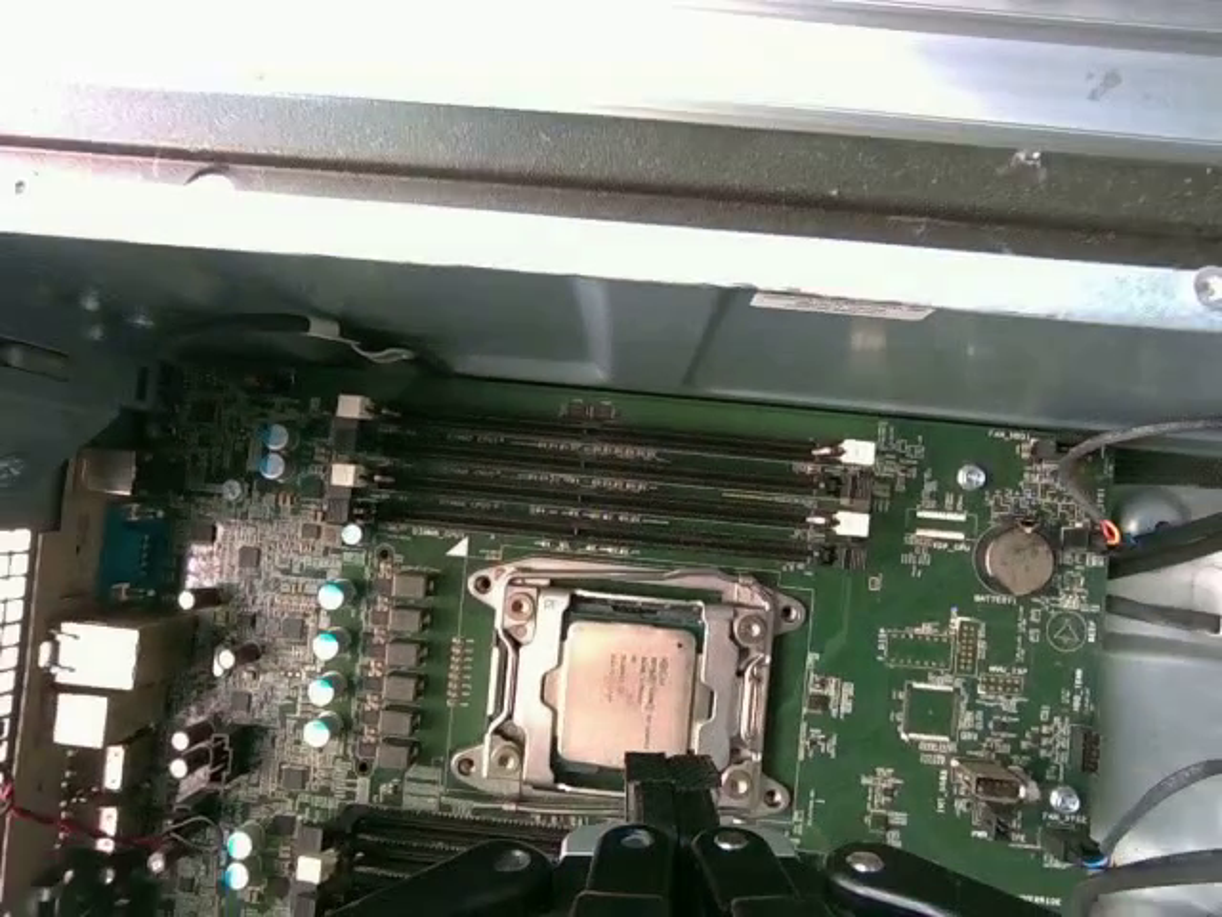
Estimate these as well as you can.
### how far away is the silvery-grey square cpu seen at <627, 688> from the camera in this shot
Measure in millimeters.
223

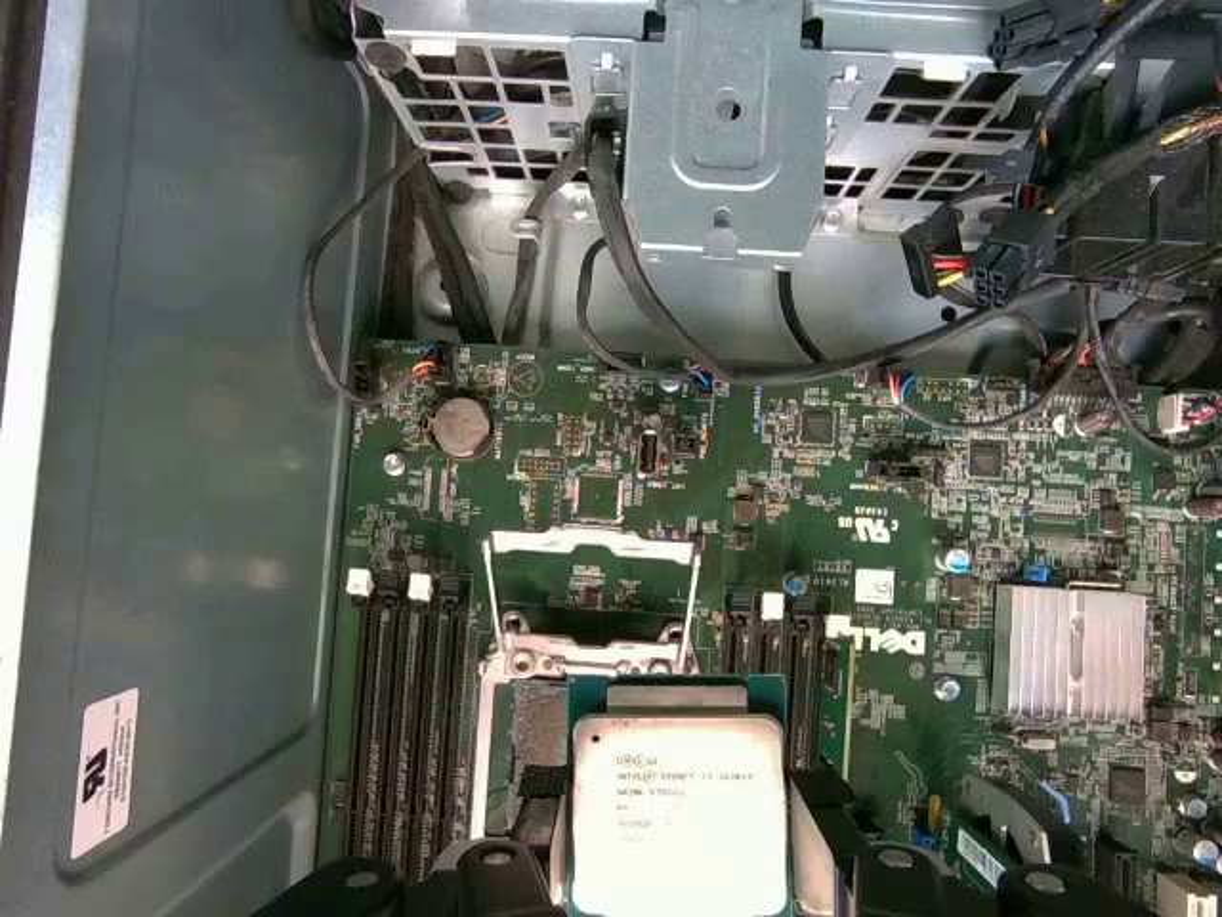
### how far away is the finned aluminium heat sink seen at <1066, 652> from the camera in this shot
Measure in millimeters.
243

